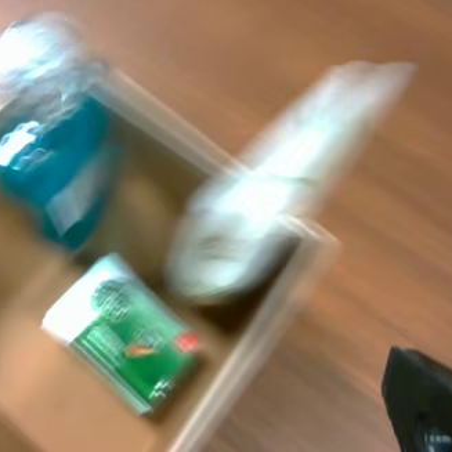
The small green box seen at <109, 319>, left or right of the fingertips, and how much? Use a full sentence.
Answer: The left-right offset of the small green box seen at <109, 319> with respect to the end effector is 5.6 cm to the left.
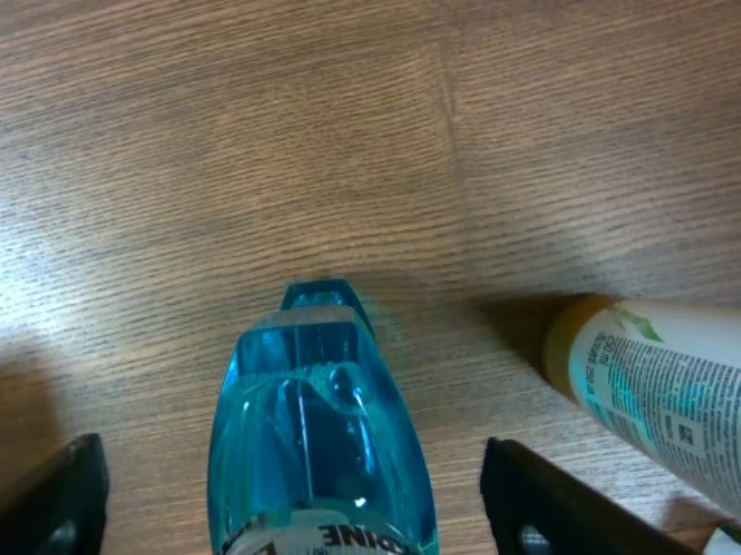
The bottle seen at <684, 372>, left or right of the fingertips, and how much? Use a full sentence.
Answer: The left-right offset of the bottle seen at <684, 372> with respect to the end effector is 9.6 cm to the right.
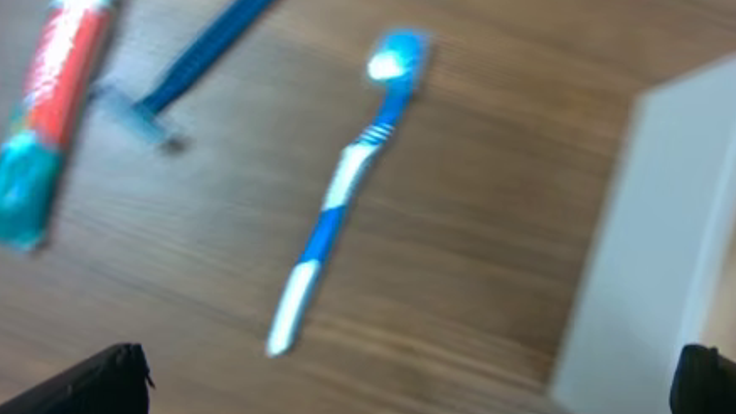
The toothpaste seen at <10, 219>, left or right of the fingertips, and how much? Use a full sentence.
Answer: The left-right offset of the toothpaste seen at <10, 219> with respect to the end effector is 19.7 cm to the left.
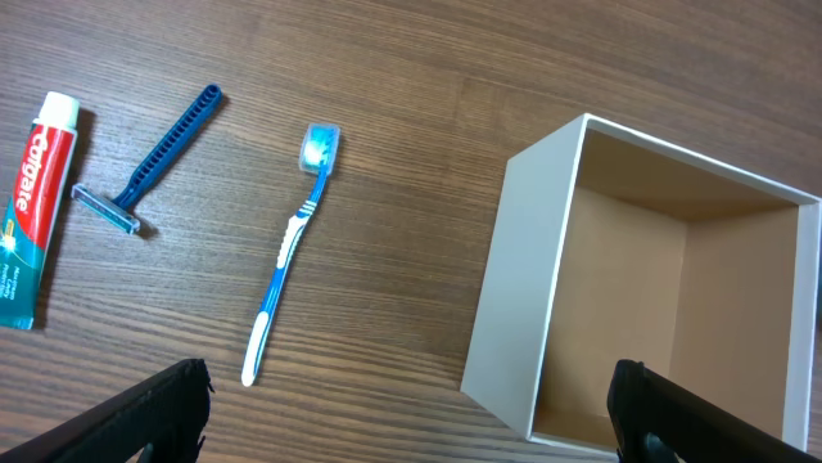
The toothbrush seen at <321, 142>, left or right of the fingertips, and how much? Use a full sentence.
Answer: The left-right offset of the toothbrush seen at <321, 142> with respect to the end effector is 6.3 cm to the left.
